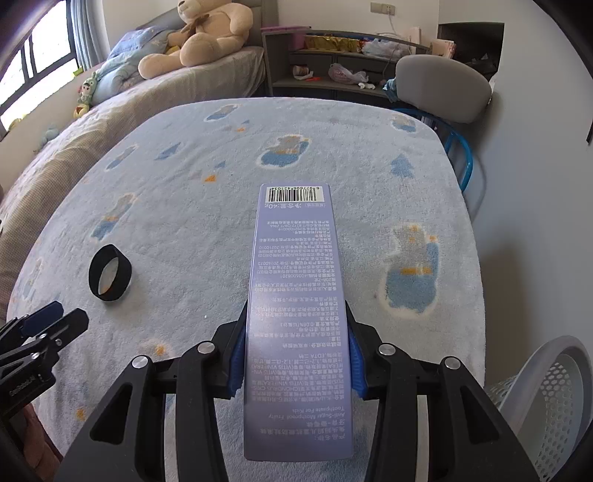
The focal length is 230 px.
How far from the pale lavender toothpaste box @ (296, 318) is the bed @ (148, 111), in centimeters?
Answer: 85.9 cm
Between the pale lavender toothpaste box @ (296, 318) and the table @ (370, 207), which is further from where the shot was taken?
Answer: the table
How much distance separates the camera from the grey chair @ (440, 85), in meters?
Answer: 0.479 m
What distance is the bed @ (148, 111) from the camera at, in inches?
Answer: 21.9 in
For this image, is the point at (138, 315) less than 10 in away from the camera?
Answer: yes
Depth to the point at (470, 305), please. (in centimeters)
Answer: 14.4 cm
